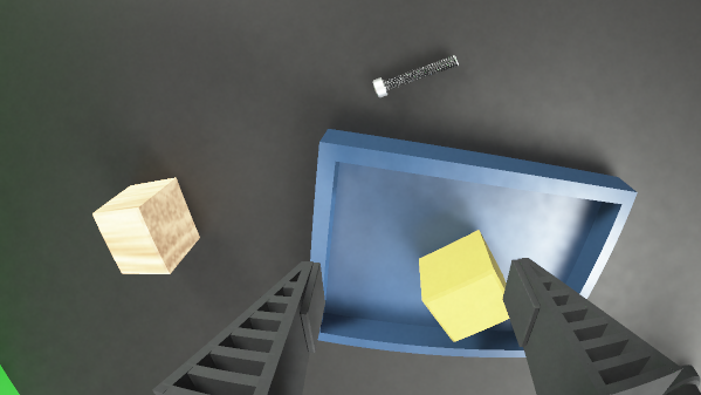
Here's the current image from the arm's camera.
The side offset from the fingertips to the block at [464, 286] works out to 2.3cm to the right.
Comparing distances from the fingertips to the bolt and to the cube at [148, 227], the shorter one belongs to the bolt.
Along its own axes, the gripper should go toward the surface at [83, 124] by 18.8cm to the left and 3.8cm up.
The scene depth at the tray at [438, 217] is 16.5cm.
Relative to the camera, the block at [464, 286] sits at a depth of 13.8cm.
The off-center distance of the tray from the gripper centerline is 1.5cm to the right.
